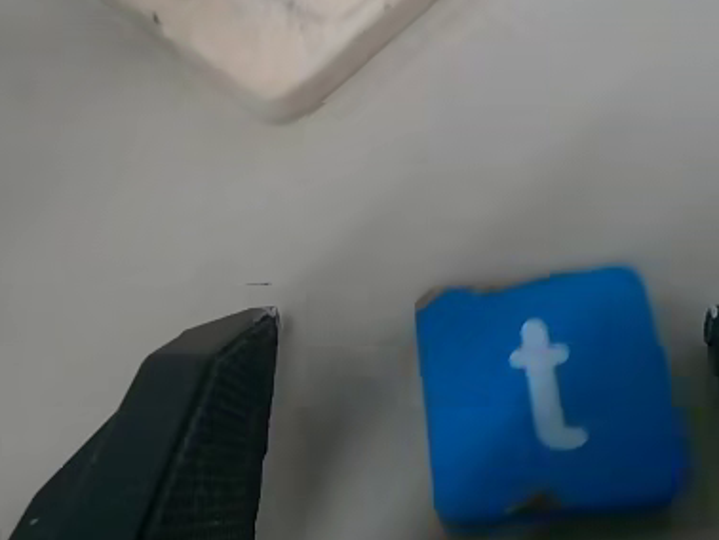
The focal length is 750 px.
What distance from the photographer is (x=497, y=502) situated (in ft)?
0.296

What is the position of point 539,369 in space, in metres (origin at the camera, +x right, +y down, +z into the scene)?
(0.023, 0.013, 0.095)

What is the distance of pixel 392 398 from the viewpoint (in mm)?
103

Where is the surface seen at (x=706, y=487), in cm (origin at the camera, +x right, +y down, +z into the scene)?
(4.4, 2.8, 9.2)

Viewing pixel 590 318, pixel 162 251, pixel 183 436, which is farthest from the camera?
pixel 162 251

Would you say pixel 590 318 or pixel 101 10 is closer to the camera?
pixel 590 318

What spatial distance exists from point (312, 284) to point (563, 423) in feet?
0.139

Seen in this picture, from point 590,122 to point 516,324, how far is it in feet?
0.134

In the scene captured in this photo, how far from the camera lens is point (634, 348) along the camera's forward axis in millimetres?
94

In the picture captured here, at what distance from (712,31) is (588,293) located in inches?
2.32

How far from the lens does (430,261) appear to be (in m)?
0.112

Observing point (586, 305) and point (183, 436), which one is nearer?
point (183, 436)

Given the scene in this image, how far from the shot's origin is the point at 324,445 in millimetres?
102

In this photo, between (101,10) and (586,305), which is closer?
(586,305)

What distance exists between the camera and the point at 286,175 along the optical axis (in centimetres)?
12.4

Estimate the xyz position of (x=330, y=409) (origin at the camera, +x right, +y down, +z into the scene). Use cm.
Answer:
(-0.4, 1.9, 10.4)

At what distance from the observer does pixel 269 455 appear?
0.102m

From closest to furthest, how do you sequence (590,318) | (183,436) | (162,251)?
(183,436), (590,318), (162,251)

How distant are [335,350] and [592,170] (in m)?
0.049

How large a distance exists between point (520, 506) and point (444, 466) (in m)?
0.010

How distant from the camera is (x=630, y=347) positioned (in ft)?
0.308

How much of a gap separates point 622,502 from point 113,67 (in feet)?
0.371

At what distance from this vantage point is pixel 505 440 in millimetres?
92
